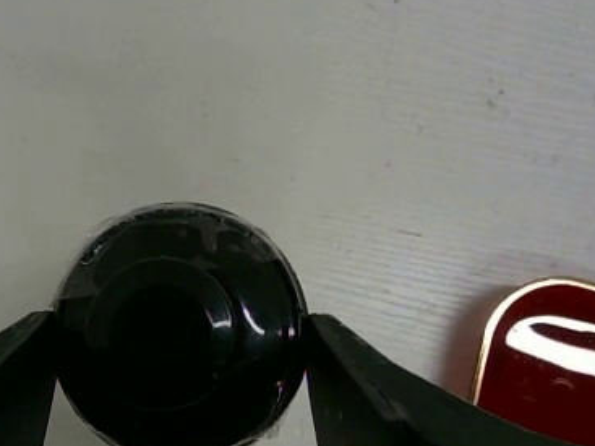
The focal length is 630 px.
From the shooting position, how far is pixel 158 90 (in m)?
0.263

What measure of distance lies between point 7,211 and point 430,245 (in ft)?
0.565

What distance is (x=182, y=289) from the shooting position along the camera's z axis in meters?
0.124

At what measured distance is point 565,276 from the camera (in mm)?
267

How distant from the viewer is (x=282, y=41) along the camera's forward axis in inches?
10.77

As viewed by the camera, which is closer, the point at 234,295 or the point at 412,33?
the point at 234,295

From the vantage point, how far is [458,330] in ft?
0.846

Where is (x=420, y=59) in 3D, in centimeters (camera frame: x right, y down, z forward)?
(5.0, -6.8, 27.9)

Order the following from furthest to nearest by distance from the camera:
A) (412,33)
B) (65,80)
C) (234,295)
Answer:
(412,33) → (65,80) → (234,295)

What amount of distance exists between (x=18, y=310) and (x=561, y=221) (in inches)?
8.71

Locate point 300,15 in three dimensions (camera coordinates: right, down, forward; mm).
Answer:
(1, -88, 277)

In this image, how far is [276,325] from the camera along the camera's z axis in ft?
0.432

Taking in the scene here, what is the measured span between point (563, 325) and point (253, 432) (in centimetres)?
16.2

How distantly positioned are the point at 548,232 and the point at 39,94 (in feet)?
0.710

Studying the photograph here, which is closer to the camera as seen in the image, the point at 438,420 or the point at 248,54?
the point at 438,420

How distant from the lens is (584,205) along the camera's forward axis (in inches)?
10.81

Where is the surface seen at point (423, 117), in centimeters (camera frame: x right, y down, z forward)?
(5.1, -4.3, 27.4)

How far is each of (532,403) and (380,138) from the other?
0.385 ft

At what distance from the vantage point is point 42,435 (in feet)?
0.426

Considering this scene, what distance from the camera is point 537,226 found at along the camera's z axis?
27.0 centimetres

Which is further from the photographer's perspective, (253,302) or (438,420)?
(253,302)

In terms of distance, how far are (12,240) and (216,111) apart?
3.92 inches

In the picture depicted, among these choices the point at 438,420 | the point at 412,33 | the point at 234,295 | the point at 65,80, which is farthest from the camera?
the point at 412,33
